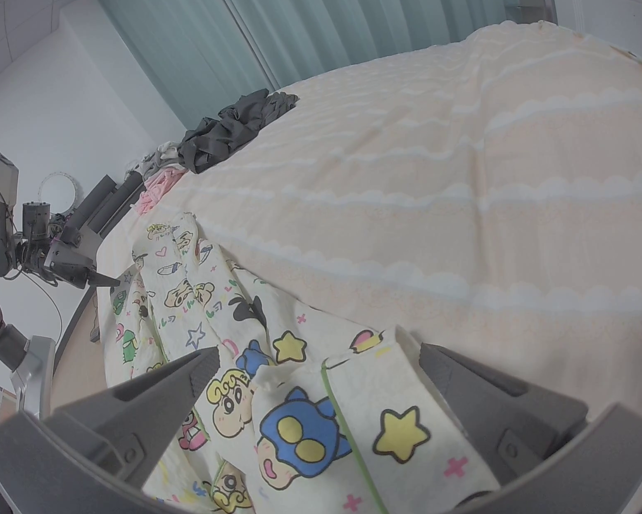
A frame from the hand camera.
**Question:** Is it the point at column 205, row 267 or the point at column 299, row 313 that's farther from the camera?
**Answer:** the point at column 205, row 267

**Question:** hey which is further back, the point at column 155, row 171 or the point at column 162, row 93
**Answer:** the point at column 162, row 93

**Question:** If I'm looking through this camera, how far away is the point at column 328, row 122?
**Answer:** ~15.1 inches

